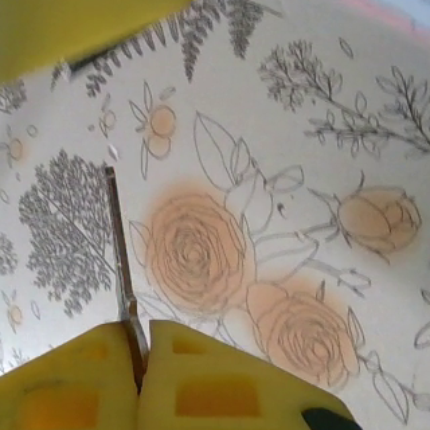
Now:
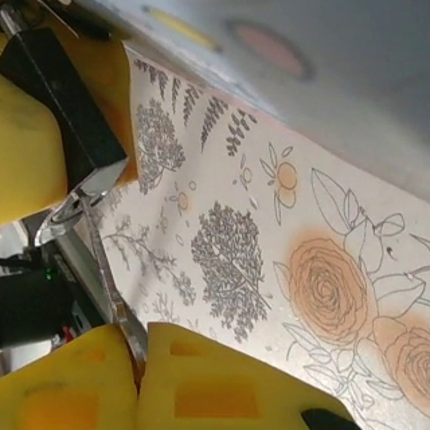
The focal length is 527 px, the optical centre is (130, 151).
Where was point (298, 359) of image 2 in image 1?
hidden
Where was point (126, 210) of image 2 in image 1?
out of view
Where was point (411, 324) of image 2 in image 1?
[294, 289]
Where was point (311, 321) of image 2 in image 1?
[168, 290]
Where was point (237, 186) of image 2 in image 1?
[93, 132]
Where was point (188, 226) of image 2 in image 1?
[19, 179]
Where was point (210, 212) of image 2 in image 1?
[51, 163]
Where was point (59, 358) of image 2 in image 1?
on the gripper
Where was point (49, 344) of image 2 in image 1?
out of view
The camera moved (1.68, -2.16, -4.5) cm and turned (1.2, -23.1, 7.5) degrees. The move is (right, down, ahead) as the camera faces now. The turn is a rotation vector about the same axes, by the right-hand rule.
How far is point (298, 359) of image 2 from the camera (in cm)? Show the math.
In image 1: hidden, so can't triangulate
Depth: about 20.4 cm
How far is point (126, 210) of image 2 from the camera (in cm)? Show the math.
In image 1: out of view, so can't triangulate
Depth: about 34.2 cm
